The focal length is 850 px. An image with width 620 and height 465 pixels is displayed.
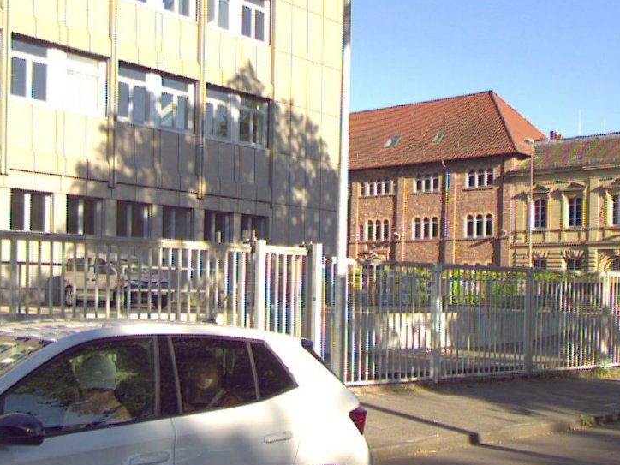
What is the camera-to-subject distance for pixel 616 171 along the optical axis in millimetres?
58544

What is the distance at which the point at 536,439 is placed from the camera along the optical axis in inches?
384

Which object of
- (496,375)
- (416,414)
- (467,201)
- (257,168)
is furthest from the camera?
(467,201)

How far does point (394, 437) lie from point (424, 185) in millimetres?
59717

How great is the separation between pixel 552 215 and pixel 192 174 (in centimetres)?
3355

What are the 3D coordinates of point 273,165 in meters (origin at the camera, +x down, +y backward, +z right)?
(-2.96, -39.70, -1.78)

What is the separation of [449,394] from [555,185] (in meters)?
51.3

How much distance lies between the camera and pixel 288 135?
40.8 metres

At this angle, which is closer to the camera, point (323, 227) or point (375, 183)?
point (323, 227)

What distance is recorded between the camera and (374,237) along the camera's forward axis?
70303mm

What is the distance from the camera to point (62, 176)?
30.8 m

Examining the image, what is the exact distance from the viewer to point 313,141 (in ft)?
138

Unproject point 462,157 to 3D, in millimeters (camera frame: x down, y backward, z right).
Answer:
(-5337, -66082, 11356)

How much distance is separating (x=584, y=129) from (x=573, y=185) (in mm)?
7098

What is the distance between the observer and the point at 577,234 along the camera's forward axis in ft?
197

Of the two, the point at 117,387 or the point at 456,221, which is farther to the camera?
the point at 456,221

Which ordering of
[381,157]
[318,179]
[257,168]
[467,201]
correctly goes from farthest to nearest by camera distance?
[381,157]
[467,201]
[318,179]
[257,168]

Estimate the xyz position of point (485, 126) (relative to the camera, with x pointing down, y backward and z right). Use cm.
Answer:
(-766, -6683, 1315)

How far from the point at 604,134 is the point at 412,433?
58686 millimetres

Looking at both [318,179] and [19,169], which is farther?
[318,179]

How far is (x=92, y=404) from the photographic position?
4.01 m

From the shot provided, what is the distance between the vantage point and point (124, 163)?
33040 mm

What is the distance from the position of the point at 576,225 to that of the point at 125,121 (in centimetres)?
3712
